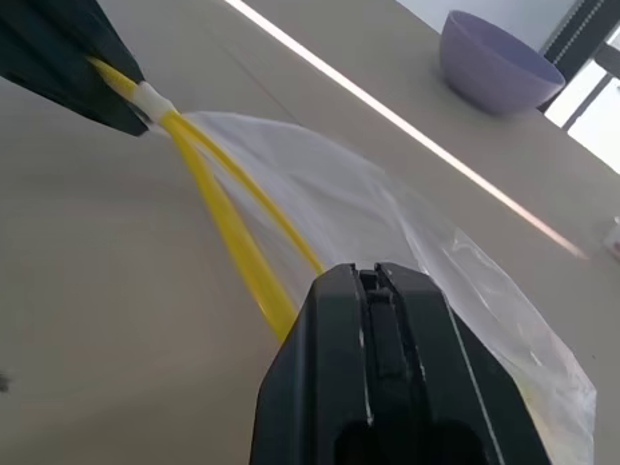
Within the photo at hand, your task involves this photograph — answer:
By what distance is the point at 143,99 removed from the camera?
0.172 metres

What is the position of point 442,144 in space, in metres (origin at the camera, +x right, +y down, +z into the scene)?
(0.106, -0.070, 0.420)

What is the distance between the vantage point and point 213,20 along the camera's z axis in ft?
1.323

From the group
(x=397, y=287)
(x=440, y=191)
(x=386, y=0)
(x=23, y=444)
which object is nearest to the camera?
(x=397, y=287)

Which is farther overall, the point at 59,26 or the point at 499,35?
the point at 499,35

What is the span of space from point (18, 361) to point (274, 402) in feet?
0.397

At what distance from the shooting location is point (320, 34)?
0.486 meters

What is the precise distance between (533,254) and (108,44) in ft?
0.962

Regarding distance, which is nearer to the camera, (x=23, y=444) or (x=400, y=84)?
(x=23, y=444)

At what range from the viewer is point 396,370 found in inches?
2.62

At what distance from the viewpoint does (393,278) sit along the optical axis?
8.1 cm

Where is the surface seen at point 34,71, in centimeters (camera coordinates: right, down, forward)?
(-8.4, -4.9, 16.1)

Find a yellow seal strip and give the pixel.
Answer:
(245,259)

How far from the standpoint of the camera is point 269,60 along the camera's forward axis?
1.291 feet

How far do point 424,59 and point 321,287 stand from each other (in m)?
0.548

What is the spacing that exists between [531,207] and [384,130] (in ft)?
0.430

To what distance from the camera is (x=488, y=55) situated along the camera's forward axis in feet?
1.598

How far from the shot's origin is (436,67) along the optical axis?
1.867 ft
